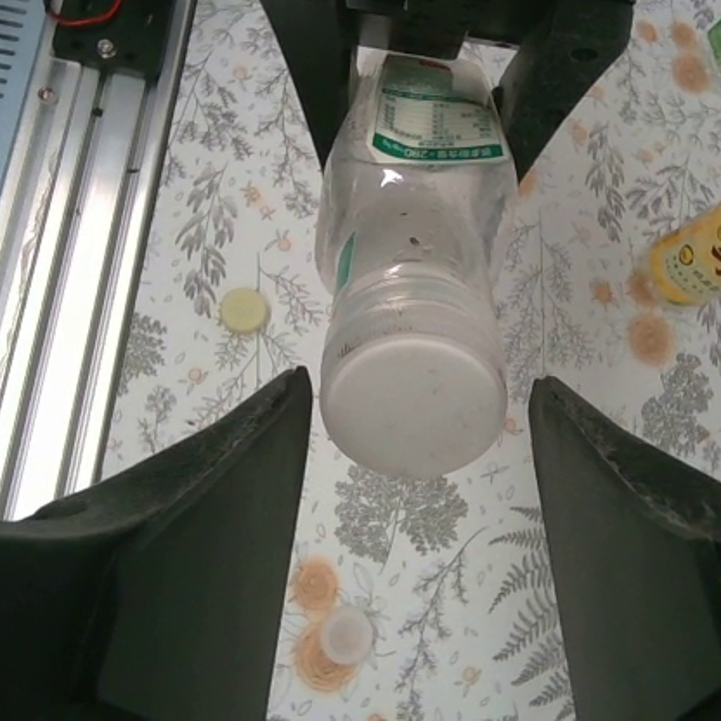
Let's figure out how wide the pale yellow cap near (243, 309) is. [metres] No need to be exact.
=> 0.03 meters
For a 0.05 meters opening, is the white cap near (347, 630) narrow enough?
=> Yes
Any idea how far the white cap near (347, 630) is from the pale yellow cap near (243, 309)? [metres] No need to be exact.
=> 0.21 meters
